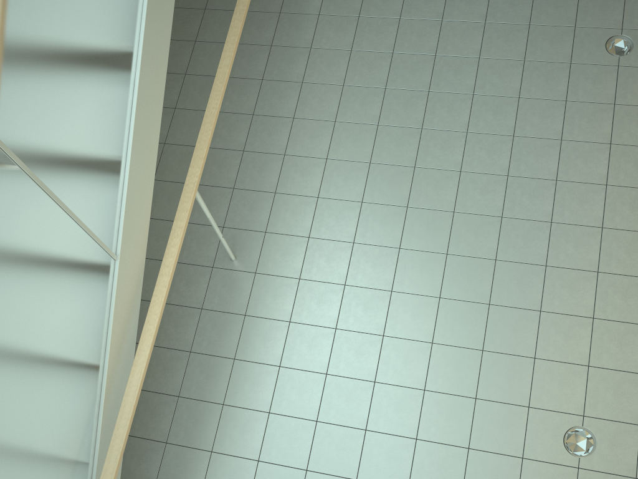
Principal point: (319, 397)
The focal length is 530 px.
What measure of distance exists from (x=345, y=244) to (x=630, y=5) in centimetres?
276

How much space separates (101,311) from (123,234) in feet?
1.29

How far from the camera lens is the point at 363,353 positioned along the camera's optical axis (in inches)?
138

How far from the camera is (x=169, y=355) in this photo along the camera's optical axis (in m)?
3.68

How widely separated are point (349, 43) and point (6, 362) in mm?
3643

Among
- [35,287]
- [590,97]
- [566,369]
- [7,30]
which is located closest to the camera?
[7,30]

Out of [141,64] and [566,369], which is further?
[566,369]

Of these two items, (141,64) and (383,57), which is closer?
(141,64)

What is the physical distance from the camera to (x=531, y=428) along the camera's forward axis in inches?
128

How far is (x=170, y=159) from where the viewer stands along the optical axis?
4.06 metres

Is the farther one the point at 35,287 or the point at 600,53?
the point at 600,53

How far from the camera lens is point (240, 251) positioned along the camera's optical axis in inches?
150

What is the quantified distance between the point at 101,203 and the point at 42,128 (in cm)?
44

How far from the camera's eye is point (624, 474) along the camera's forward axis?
3.13 m

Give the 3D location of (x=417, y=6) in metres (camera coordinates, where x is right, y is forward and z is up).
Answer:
(0.76, 4.11, 3.04)

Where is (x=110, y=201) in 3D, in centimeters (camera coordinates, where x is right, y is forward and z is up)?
(-97, 247, 92)

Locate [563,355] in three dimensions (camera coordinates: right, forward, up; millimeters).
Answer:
(1543, 3340, 267)

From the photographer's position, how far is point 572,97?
376 centimetres

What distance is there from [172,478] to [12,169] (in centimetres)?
208

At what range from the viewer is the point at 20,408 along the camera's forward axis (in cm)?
212

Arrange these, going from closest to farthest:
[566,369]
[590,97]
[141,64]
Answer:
[141,64]
[566,369]
[590,97]

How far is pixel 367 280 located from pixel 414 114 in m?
1.35

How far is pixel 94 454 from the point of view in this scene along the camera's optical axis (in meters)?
2.69
